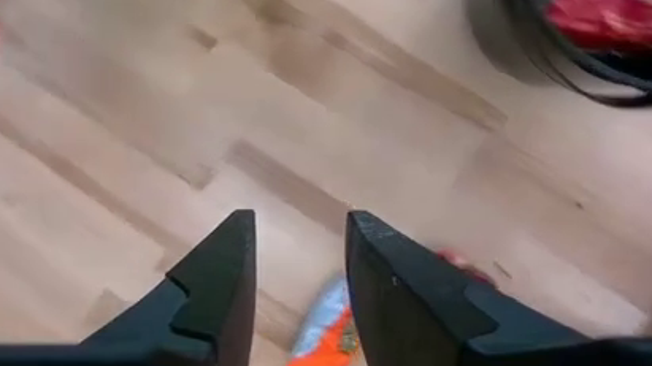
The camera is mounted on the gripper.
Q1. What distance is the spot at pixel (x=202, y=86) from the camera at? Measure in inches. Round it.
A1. 13 in.

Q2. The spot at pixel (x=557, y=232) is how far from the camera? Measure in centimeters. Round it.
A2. 33 cm.

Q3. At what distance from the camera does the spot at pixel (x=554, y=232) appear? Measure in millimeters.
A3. 331 mm.

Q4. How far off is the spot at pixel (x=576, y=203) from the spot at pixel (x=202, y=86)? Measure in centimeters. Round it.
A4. 24 cm.

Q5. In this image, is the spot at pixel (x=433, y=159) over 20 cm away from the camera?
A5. Yes.

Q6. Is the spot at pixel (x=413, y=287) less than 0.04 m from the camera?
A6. No.

